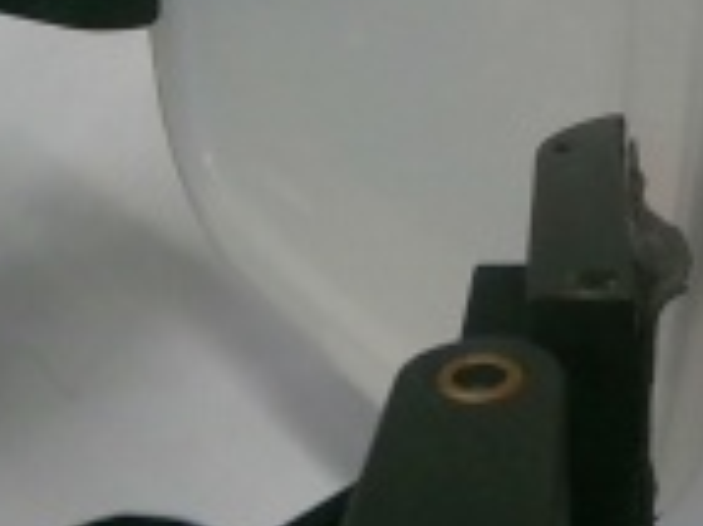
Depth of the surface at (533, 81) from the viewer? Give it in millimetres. 138 mm, roughly.
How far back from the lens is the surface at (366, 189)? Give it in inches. That's 7.4 in.
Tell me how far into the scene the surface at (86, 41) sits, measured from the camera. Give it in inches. Somewhere near 15.3 in.
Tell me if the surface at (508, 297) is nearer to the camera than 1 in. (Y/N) N
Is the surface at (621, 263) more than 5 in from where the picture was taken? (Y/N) N
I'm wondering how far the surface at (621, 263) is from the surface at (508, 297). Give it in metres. About 0.012 m, straight-line.
